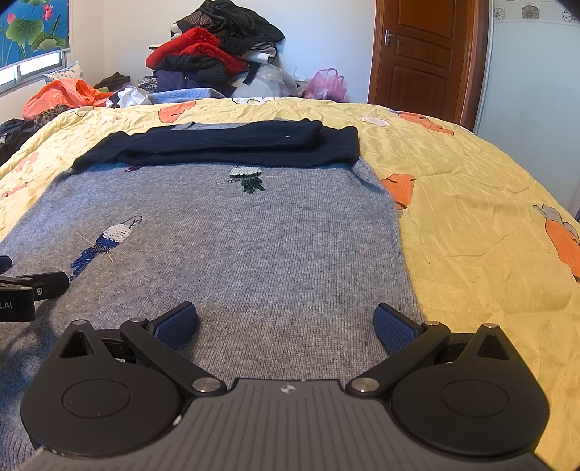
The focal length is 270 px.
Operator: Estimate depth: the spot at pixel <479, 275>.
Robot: The depth is 0.166 meters.
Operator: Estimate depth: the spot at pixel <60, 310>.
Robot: The depth is 0.129 meters.
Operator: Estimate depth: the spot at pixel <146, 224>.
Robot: The depth is 0.206 meters.
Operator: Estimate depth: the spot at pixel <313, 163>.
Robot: The depth is 0.294 meters.
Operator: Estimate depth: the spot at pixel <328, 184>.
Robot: The depth is 0.263 meters.
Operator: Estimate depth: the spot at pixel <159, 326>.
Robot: The depth is 0.090 meters.
